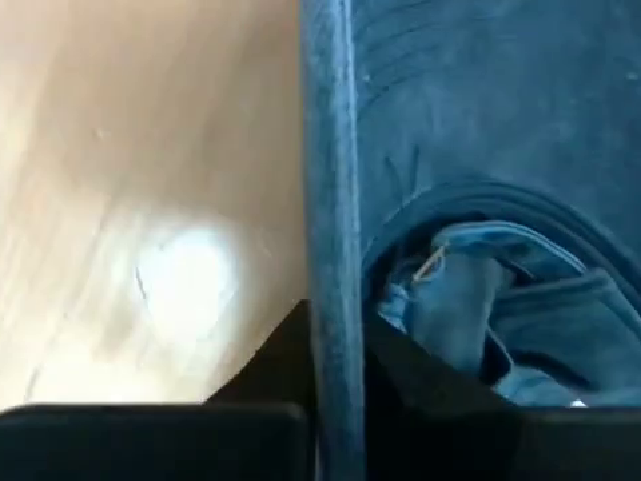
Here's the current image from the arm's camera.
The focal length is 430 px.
the depth at the spot at pixel (382, 356)? Reply in plain English.

The image puts the spot at pixel (382, 356) at a depth of 74 millimetres.

Checking: how far is the spot at pixel (24, 421) from my camera right now? Reply in plain English.

The spot at pixel (24, 421) sits 32 millimetres from the camera.

Compute the depth of the spot at pixel (624, 283) in camera coordinates. Reply in plain English.

From the lens, the spot at pixel (624, 283) is about 143 millimetres away.

how far behind the spot at pixel (223, 32), depth-wise, is the spot at pixel (375, 76)? Reply in plain English.

The spot at pixel (375, 76) sits deeper in the scene than the spot at pixel (223, 32), by 20 millimetres.

Tell me how far into the scene the spot at pixel (40, 35) sits, measured from the camera. Reply in plain English.

From where the picture was taken, the spot at pixel (40, 35) is about 82 millimetres away.

Give me the direct distance from the spot at pixel (375, 76) to the spot at pixel (382, 356). Reply in plain English.

The distance separating the spot at pixel (375, 76) and the spot at pixel (382, 356) is roughly 75 millimetres.

The spot at pixel (20, 135) is how far from the camera? Reply in plain English.

The distance between the lens and the spot at pixel (20, 135) is 88 millimetres.

